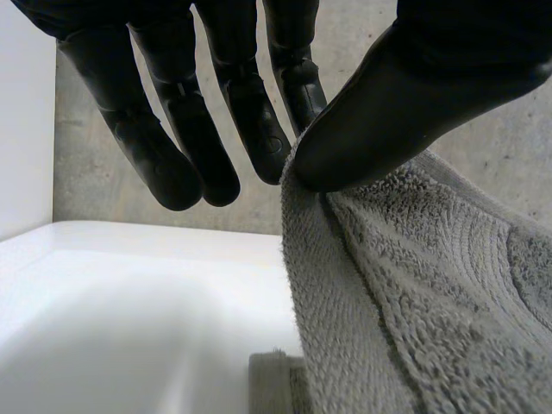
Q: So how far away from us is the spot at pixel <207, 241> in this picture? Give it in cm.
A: 44.8 cm
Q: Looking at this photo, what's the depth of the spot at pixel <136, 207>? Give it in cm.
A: 50.3 cm
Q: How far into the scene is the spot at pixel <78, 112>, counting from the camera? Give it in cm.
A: 47.2 cm
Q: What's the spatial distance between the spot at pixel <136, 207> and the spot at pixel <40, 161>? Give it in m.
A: 0.133 m
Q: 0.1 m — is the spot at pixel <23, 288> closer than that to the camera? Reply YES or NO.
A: NO
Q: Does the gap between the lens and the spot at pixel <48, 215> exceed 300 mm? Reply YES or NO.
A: YES
